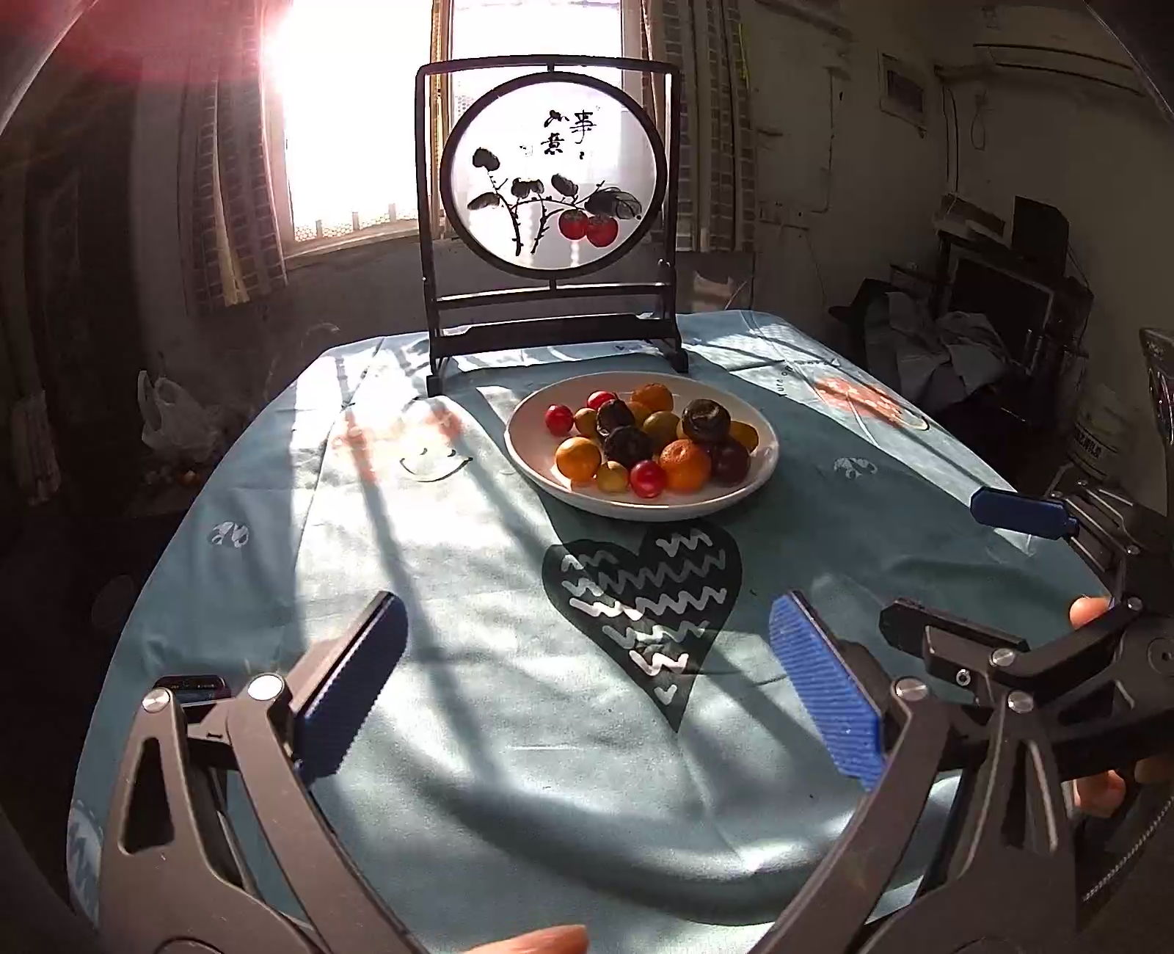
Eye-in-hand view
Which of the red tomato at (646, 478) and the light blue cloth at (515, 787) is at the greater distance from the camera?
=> the red tomato
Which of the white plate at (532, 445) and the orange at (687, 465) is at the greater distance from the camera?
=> the white plate
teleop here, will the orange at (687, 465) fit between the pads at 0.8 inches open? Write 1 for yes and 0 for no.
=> 0
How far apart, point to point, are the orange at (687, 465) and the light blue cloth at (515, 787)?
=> 0.269 metres
